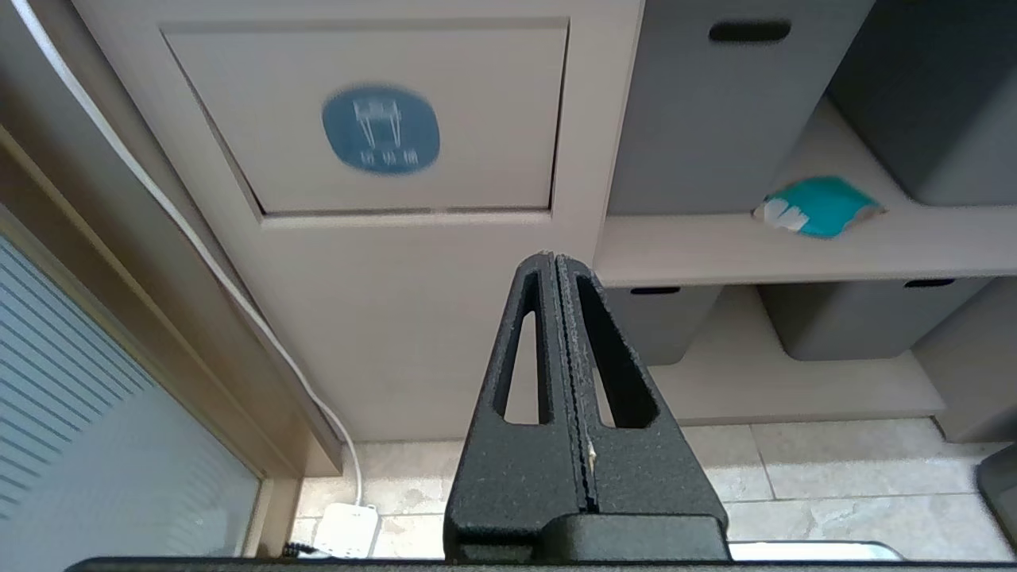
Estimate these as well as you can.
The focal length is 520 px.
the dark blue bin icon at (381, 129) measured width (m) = 0.10
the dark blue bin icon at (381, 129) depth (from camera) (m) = 0.46
